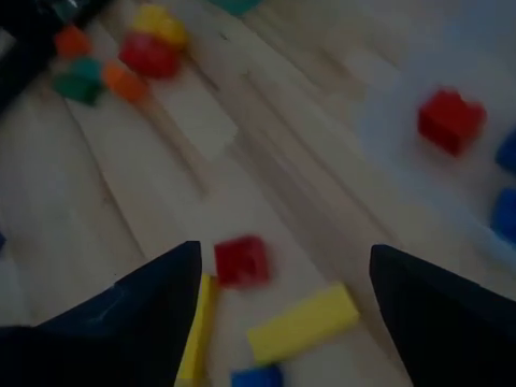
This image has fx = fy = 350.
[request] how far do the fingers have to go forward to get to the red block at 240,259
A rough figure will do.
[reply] 114 mm
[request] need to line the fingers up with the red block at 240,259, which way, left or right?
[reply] left
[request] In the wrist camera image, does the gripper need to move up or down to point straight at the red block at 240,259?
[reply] down
